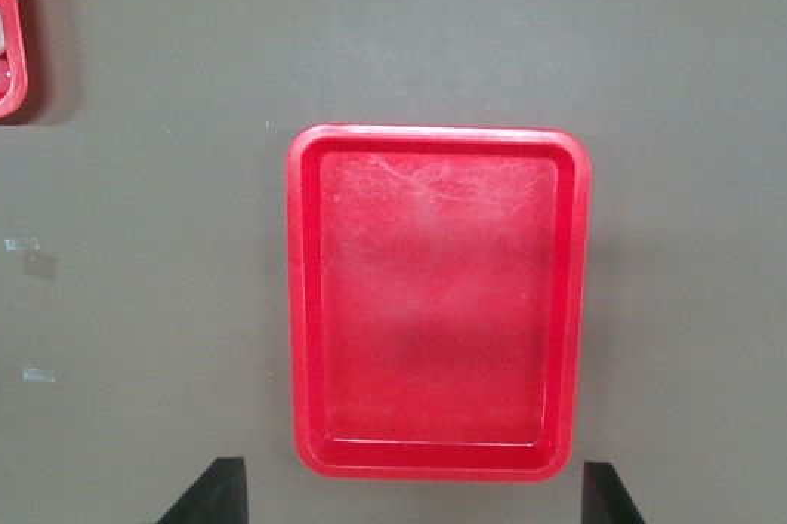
Prompt: Ignore everything else; how wide is the tray at (440, 301), in centimetres?
Response: about 26.4 centimetres

Prompt: Please tell me the depth of the tray at (440, 301) as seen from the camera. Give it in centimetres.
Response: about 54.6 centimetres

